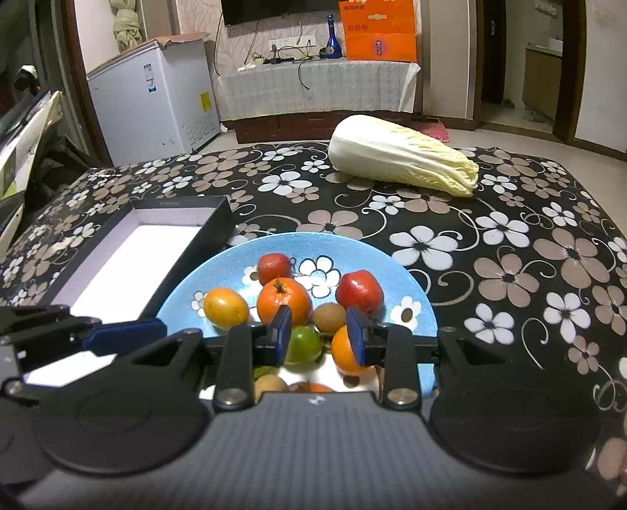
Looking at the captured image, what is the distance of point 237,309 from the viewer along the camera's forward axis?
0.678 ft

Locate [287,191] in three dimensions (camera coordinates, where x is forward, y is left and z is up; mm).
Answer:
(393, 42, 68)

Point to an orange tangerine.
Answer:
[284, 300]

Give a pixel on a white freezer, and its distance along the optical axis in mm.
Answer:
[156,102], 1525 mm

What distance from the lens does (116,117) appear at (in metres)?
1.624

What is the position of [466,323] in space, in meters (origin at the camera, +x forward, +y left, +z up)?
(0.208, -0.120, -0.066)

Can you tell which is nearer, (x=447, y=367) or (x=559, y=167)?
(x=447, y=367)

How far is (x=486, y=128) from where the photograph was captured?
193.0 centimetres

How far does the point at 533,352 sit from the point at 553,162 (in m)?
0.457

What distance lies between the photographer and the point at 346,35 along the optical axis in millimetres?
1342

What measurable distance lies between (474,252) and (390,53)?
153.6 cm

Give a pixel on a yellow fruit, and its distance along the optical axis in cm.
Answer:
[226, 307], 20.5 cm

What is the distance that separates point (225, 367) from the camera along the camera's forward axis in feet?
0.229

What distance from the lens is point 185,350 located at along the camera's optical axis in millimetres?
74

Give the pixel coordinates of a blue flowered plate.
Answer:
(364, 251)

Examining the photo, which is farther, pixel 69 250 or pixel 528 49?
pixel 528 49

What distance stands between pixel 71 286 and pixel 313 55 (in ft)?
6.726

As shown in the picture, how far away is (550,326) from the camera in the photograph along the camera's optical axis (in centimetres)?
18.5

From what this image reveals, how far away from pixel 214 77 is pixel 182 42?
52.2 cm

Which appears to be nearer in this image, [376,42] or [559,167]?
[559,167]

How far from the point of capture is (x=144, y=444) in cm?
3.5

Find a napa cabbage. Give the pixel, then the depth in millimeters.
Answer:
(403,159), 343 millimeters

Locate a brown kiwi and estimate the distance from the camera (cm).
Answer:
[328,317], 19.5 cm
